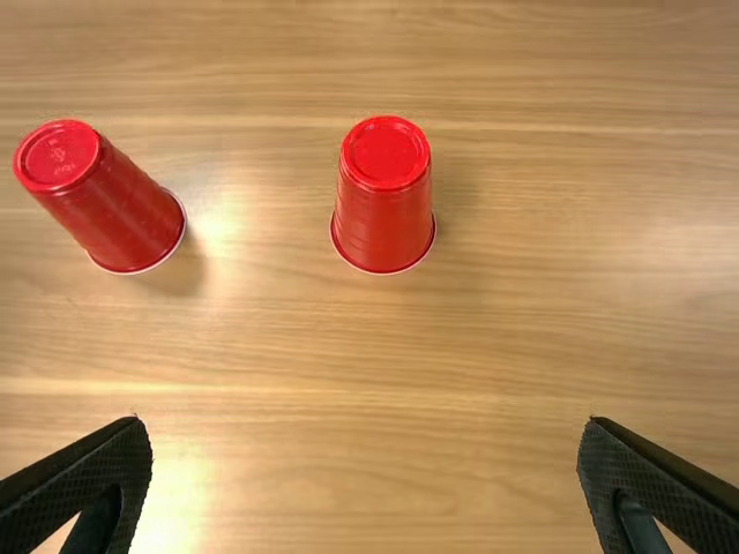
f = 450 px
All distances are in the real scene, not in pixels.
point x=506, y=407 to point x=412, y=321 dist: 4.0 inches.
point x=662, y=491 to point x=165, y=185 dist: 18.0 inches.
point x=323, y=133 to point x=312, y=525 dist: 14.0 inches.
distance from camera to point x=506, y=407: 14.0 inches.
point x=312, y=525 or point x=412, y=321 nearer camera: Point x=312, y=525.
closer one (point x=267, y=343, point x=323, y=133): Point x=267, y=343.
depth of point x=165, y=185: 17.3 inches.
